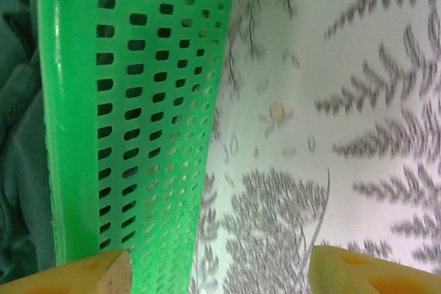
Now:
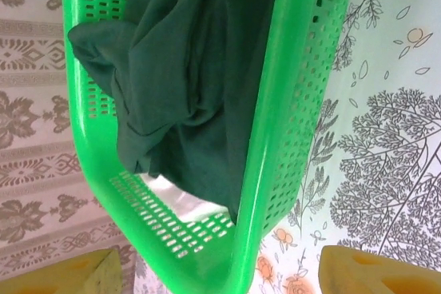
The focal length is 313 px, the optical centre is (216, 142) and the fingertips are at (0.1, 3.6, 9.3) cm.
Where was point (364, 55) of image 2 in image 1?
[232, 129]
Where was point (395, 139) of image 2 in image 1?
[273, 224]
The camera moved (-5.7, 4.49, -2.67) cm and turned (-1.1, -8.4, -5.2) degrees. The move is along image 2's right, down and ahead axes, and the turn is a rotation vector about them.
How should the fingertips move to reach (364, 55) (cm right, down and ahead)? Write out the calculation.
Same point in image 1: (232, 129)
Lens distortion: small
Without the rotation = (232, 129) rotated by (1.1, 8.4, 5.2) degrees = (280, 126)
Disparity in x = 280 − 364 = -84 px
Pixels from centre = 280 − 216 = 64 px
Depth = (focal length × move right − pixels from centre × move ahead) ÷ disparity = (313 × (-5.7) − 64 × (-2.67)) ÷ (-84) = (-1784.1 − (-170.88)) ÷ (-84) = -1613.22 ÷ (-84) = 19.2 cm
Right of the camera = (x − centre x) × depth ÷ focal length = (364 − 216) × 19.2 ÷ 313 = 9.1 cm
Down from the camera = (y − centre y) × depth ÷ focal length = (55 − 142) × 19.2 ÷ 313 = -5.3 cm
From the fingertips = (right, down, depth) − fingertips = (9.1, -5.3, 19.2) − (0.1, 3.6, 9.3) = (9.0, -8.9, 9.9) cm
Would closing now pinch that exact spot? no
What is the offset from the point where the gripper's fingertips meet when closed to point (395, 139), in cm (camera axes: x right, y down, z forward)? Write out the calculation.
Same point in image 1: (273, 224)
Lens distortion: small
Without the rotation = (273, 224) rotated by (1.1, 8.4, 5.2) degrees = (314, 228)
Disparity in y = 228 − 139 = 89 px
Pixels from centre = 228 − 142 = 86 px
Depth = (focal length × move down − pixels from centre × move ahead) ÷ disparity = (313 × 4.49 − 86 × (-2.67)) ÷ 89 = (1405.37 − (-229.62)) ÷ 89 = 1634.99 ÷ 89 = 18.4 cm
Right of the camera = (x − centre x) × depth ÷ focal length = (395 − 216) × 18.4 ÷ 313 = 10.5 cm
Down from the camera = (y − centre y) × depth ÷ focal length = (139 − 142) × 18.4 ÷ 313 = -0.2 cm
From the fingertips = (right, down, depth) − fingertips = (10.5, -0.2, 18.4) − (0.1, 3.6, 9.3) = (10.4, -3.8, 9.1) cm
Would closing now pinch that exact spot? no
